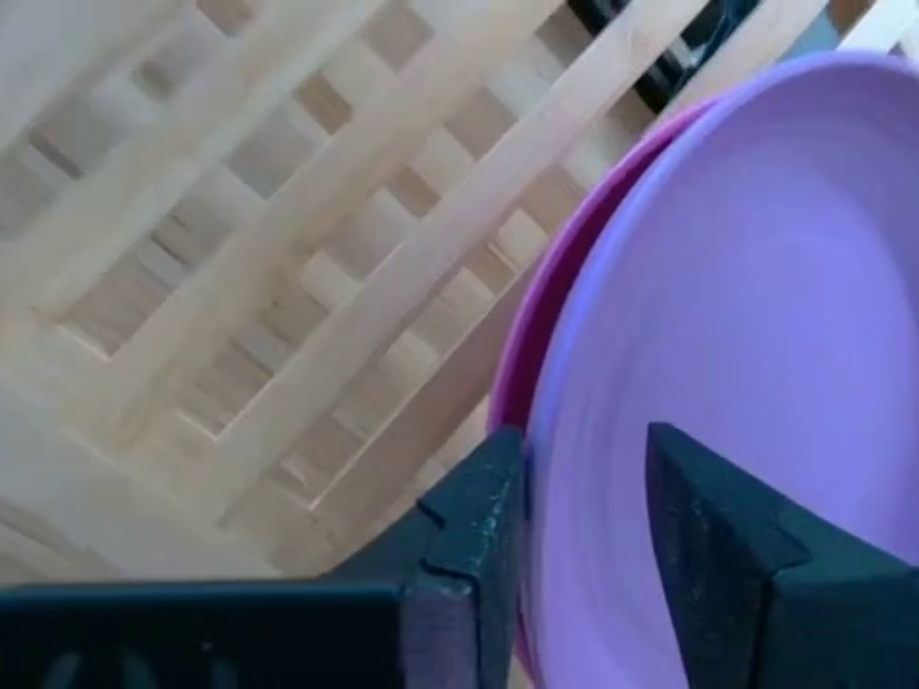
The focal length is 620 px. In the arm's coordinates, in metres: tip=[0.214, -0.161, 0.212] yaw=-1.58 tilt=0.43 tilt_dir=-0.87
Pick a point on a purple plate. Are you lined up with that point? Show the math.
Purple plate: at (852, 180)
Spot straight below the gripper: (500, 400)
Error right in the picture ≈ 0.090 m
Error up in the picture ≈ 0.058 m
Picture right, in the arm's axes = (cos(yaw), sin(yaw)) = (cos(-1.58), sin(-1.58)) = (-0.009, -1.000)
Picture up, in the arm's axes = (-sin(yaw), cos(yaw)) = (1.000, -0.009)
Move = error right · picture right + error up · picture up = 0.090 · (-0.009, -1.000) + 0.058 · (1.000, -0.009) = (0.057, -0.091) m
New position = tip + move = (0.214, -0.161) + (0.057, -0.091) = (0.271, -0.252) m
Length of the move = √(0.057² + (-0.091)²) = 0.107 m
Lined up (within 0.02 m)? 0.107 ≥ 0.02, so no
